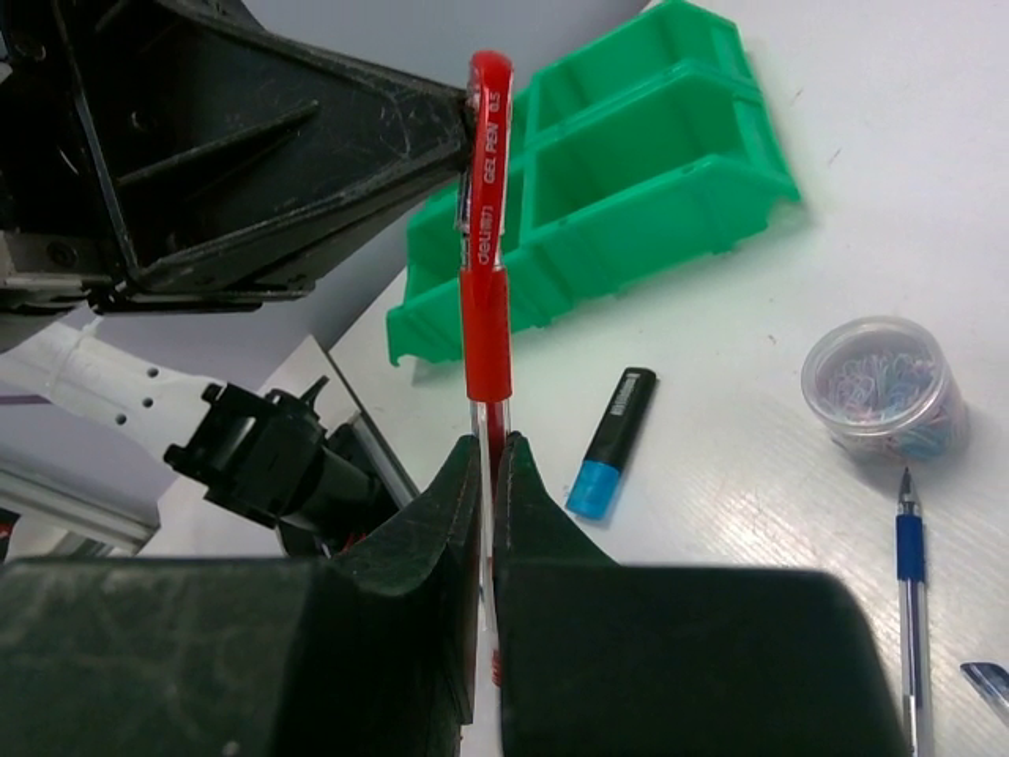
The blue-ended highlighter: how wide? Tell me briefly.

Something like 25mm.

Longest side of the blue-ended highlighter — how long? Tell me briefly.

It measures roughly 104mm.

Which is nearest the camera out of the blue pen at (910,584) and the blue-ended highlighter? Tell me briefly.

The blue pen sits closer.

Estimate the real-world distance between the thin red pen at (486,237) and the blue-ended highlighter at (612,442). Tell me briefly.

approx 279mm

